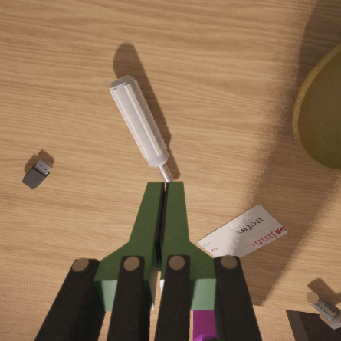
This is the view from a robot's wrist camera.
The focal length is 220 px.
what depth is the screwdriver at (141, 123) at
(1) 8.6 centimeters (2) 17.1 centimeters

(2) 17.1 centimeters

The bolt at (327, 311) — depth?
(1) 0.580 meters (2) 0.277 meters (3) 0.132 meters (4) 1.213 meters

(2) 0.277 meters

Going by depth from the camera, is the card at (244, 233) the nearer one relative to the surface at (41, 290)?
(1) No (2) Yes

(2) Yes

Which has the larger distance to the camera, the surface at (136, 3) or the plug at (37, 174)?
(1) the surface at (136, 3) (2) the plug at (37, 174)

(2) the plug at (37, 174)

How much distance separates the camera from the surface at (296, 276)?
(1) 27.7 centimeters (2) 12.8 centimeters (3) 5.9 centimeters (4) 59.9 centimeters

(1) 27.7 centimeters

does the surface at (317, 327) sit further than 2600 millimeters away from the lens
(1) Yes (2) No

(2) No

